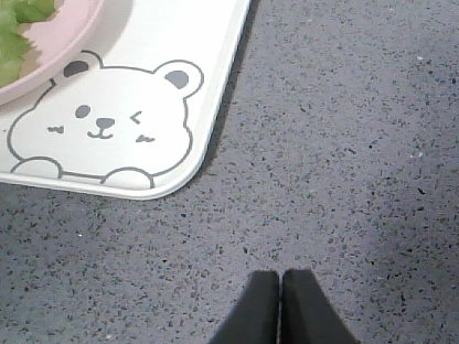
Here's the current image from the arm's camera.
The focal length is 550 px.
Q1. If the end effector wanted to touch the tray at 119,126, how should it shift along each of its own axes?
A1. Left 98 mm, down 22 mm and forward 226 mm.

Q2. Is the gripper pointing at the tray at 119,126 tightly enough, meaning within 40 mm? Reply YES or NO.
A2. NO.

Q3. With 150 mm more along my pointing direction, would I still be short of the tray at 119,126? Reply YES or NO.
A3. YES.

